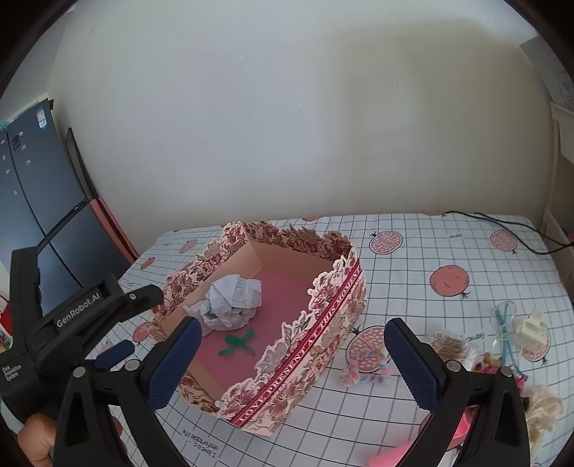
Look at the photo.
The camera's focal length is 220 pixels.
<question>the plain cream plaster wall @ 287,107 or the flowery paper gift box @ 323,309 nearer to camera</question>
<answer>The flowery paper gift box</answer>
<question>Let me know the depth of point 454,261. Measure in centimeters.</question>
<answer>~29.9 cm</answer>
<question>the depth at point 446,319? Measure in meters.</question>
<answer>~0.237 m</answer>
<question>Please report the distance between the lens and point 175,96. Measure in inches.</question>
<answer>~19.2 in</answer>
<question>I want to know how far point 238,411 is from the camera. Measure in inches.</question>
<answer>~6.0 in</answer>
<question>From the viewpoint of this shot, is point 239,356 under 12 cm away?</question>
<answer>Nope</answer>
